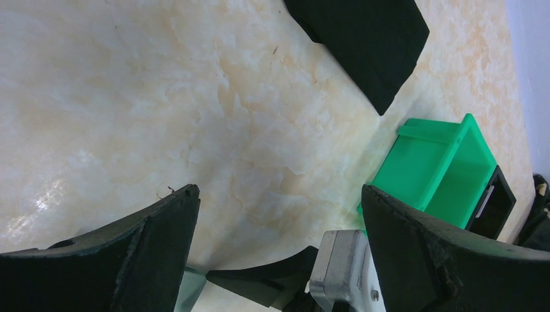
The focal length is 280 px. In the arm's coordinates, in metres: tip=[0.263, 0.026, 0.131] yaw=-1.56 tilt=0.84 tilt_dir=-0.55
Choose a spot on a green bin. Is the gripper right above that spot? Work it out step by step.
Green bin: pixel (434, 173)
Going straight down, the gripper lands at: (211, 156)
Error right in the image: about 0.224 m
Error up in the image: about -0.028 m
Image right, in the arm's axes = (cos(yaw), sin(yaw)) = (cos(-1.56), sin(-1.56)) = (0.011, -1.000)
Image up, in the arm's axes = (-sin(yaw), cos(yaw)) = (1.000, 0.011)
Move = error right * image right + error up * image up = 0.224 * (0.011, -1.000) + (-0.028) * (1.000, 0.011) = (-0.026, -0.224) m
New position = tip + move = (0.263, 0.026) + (-0.026, -0.224) = (0.237, -0.198) m
Distance to move = sqrt((-0.026)^2 + (-0.224)^2) = 0.226 m
Lined up (within 0.02 m)? 0.226 >= 0.02, so no
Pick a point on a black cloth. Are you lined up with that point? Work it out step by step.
Black cloth: pixel (373, 32)
Going straight down, the gripper lands at: (211, 156)
Error right in the image: about 0.179 m
Error up in the image: about 0.123 m
Image right, in the arm's axes = (cos(yaw), sin(yaw)) = (cos(-1.56), sin(-1.56)) = (0.011, -1.000)
Image up, in the arm's axes = (-sin(yaw), cos(yaw)) = (1.000, 0.011)
Move = error right * image right + error up * image up = 0.179 * (0.011, -1.000) + 0.123 * (1.000, 0.011) = (0.125, -0.178) m
New position = tip + move = (0.263, 0.026) + (0.125, -0.178) = (0.388, -0.152) m
Distance to move = sqrt(0.125^2 + (-0.178)^2) = 0.218 m
Lined up (within 0.02 m)? 0.218 >= 0.02, so no
